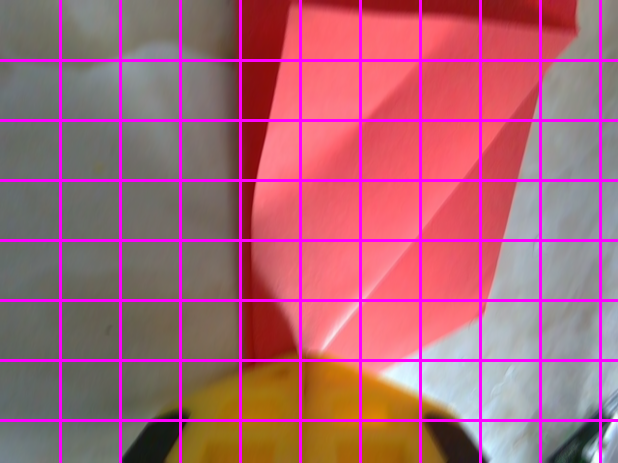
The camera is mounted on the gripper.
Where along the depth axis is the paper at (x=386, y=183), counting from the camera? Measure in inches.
3.3 inches

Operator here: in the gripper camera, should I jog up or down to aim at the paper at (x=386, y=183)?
up

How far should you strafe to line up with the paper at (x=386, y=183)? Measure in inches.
0.7 inches to the right

